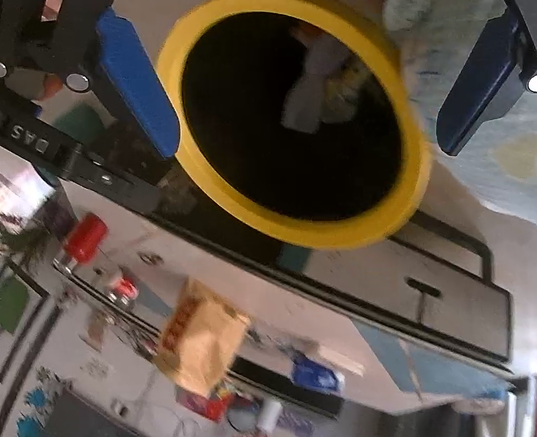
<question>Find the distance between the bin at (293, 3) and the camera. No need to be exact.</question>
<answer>Roughly 180 millimetres.</answer>
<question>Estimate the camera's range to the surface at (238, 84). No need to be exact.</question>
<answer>Roughly 396 millimetres.</answer>
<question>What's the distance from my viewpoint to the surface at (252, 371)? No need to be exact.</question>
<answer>Roughly 1719 millimetres.</answer>
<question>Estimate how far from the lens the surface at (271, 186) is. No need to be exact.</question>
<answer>Roughly 400 millimetres.</answer>
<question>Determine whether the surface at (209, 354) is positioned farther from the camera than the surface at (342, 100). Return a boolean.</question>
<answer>True</answer>
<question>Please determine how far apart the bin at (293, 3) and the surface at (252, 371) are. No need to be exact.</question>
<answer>Roughly 1833 millimetres.</answer>
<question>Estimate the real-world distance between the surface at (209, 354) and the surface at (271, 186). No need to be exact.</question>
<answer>Roughly 531 millimetres.</answer>
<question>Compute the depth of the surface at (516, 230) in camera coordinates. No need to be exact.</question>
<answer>Roughly 798 millimetres.</answer>
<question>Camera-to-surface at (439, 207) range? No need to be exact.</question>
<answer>Roughly 878 millimetres.</answer>
